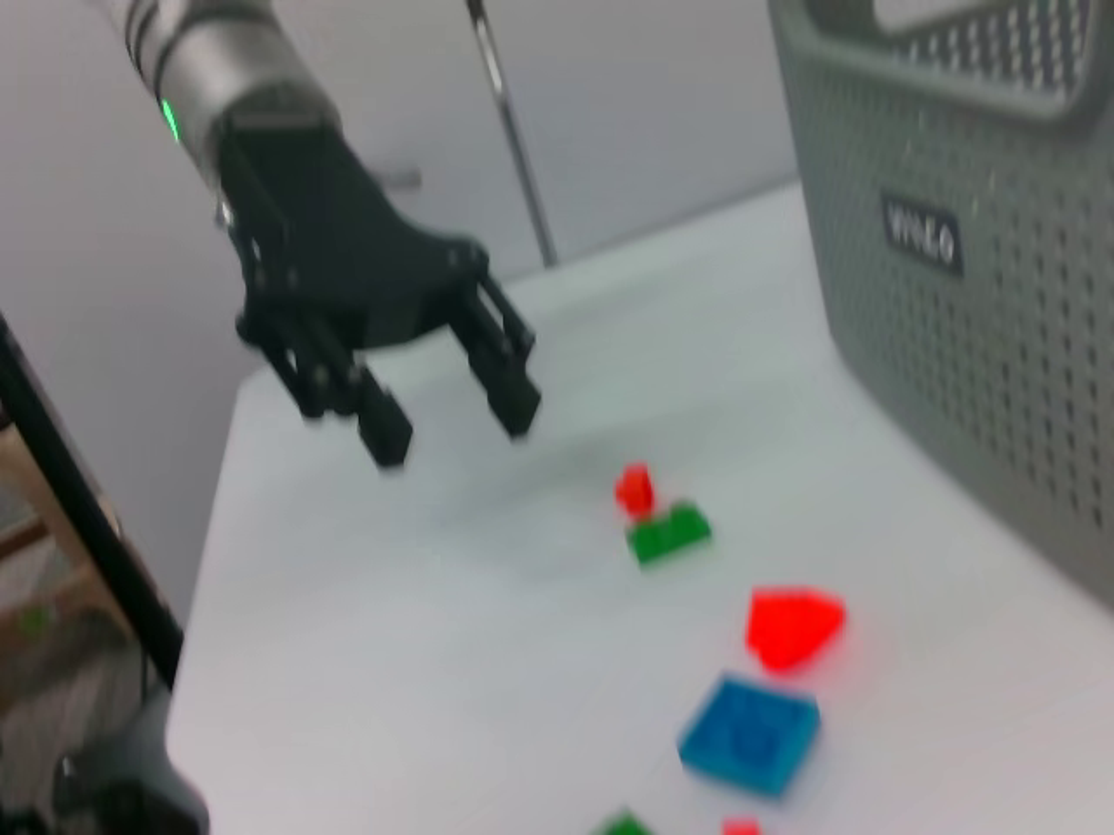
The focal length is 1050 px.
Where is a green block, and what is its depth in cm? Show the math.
Pixel: (667, 534)
Edges: (631, 549), (704, 516)
Apparent size = sqrt((704 - 631)**2 + (549 - 516)**2) = 80 px
Real size ~ 3.2 cm
Distance = focal length * real size / apparent size = 1050 * 3.2 / 80 = 42.0 cm
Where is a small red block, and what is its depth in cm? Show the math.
Pixel: (794, 621)
Edges: (747, 630), (838, 630)
Apparent size = 838 - 747 = 91 px
Real size ~ 3.0 cm
Distance = focal length * real size / apparent size = 1050 * 3.0 / 91 = 34.6 cm
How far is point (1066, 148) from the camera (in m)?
0.266
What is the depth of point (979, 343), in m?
0.348
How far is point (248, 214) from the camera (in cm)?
38.4
